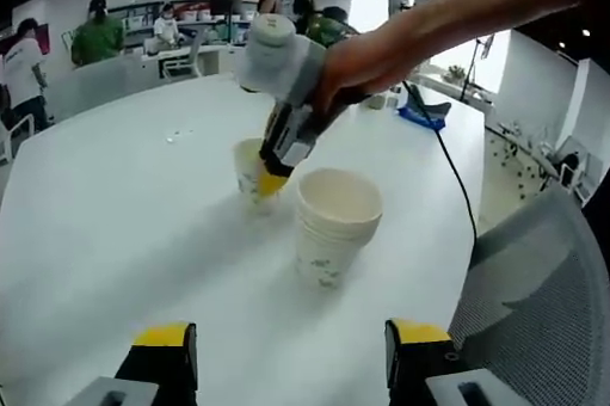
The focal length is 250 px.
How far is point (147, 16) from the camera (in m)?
2.493
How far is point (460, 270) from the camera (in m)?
0.284
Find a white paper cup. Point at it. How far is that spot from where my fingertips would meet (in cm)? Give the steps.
Where the fingertips would meet: pixel (284, 307), depth ≈ 12.4 cm
White paper cup: pixel (248, 166), depth ≈ 30.6 cm
Ahead = object depth − fingertip depth = 30.6 − 12.4 = 18.2 cm
Right of the fingertips ≈ -4.7 cm
Down from the fingertips ≈ -10.4 cm
Distance = √(ahead² + right² + down²) = √(18.2² + (-4.7)² + (-10.4)²) = 21.5 cm
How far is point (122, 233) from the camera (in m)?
0.287
